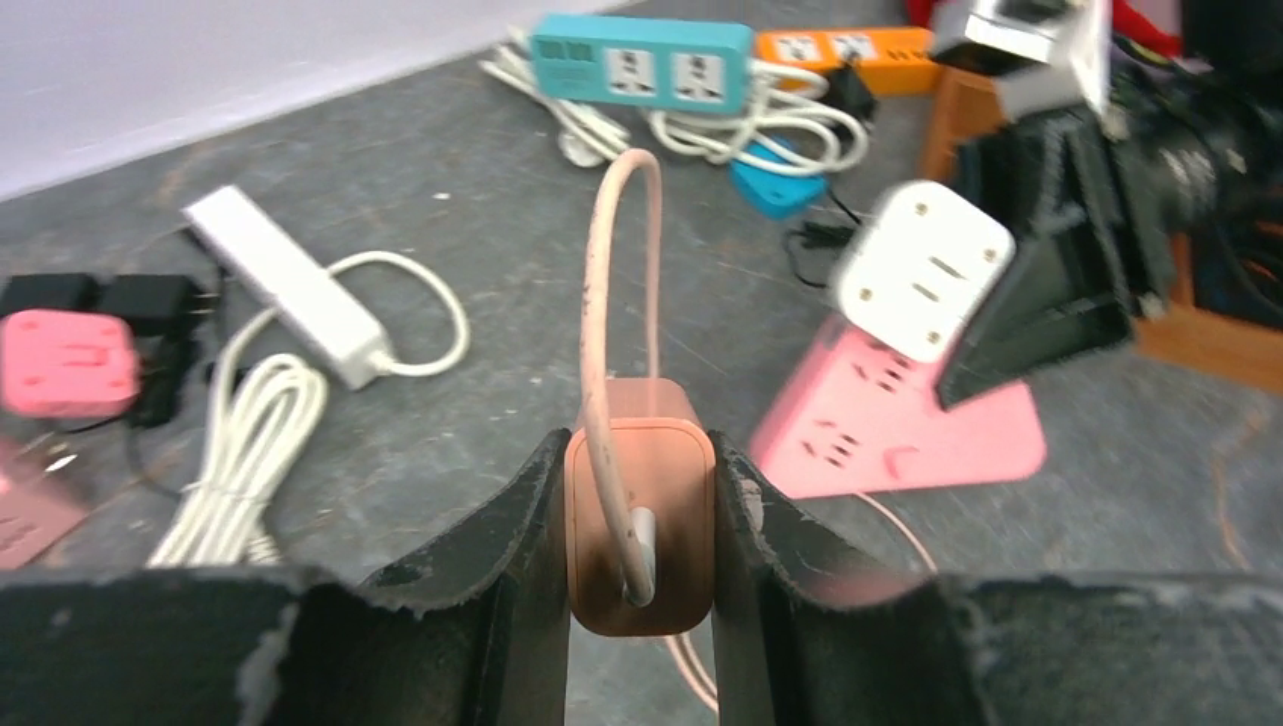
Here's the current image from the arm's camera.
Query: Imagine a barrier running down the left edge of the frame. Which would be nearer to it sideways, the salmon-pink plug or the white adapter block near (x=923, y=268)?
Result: the salmon-pink plug
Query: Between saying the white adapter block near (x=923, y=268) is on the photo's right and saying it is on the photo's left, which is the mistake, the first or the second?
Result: the second
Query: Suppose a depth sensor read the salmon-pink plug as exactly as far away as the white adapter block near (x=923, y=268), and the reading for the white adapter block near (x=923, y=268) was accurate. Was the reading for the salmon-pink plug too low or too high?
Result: too high
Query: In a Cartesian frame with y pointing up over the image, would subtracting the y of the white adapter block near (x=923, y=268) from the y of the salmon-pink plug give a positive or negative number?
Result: negative
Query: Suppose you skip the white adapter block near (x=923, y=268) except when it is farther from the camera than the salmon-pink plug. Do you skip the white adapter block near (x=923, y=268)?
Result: no
